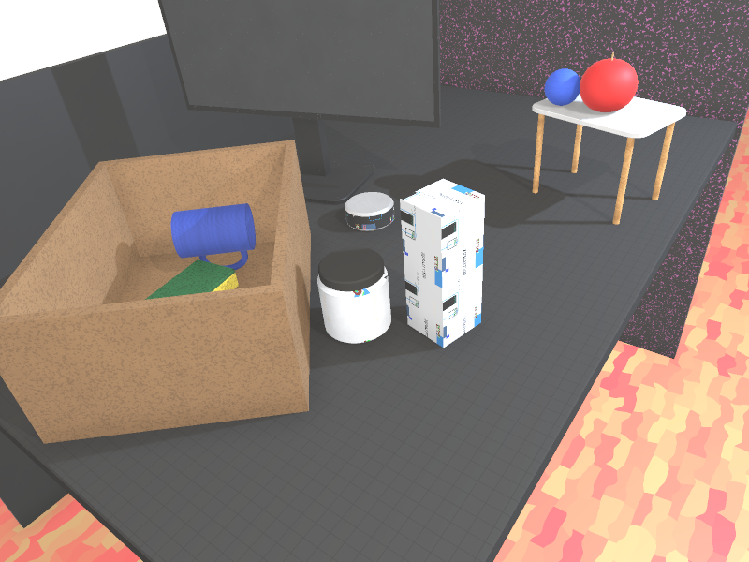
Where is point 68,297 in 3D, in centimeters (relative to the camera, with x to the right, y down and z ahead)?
(-38.0, 2.0, 71.4)

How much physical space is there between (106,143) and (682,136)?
1.214 meters

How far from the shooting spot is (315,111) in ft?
3.481

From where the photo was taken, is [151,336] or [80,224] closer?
[151,336]

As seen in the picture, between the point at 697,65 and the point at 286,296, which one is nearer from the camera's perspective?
the point at 286,296

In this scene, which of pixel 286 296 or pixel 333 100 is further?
pixel 333 100

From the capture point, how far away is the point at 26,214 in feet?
3.743

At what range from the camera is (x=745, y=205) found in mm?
2244

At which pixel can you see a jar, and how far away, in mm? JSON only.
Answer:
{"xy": [354, 294], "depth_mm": 692}

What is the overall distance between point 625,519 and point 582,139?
81.8cm

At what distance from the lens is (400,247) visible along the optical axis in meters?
0.923

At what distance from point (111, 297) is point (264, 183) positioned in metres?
0.284

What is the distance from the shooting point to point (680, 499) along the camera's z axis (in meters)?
1.258

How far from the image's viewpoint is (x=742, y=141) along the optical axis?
2719 millimetres

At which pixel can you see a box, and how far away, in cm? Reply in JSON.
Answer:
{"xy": [443, 259], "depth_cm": 64.6}

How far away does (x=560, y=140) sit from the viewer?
122.2cm

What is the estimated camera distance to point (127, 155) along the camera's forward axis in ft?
4.193

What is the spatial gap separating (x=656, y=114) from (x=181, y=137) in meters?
1.028

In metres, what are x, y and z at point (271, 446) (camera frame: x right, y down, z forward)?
(-0.111, 0.178, 0.617)
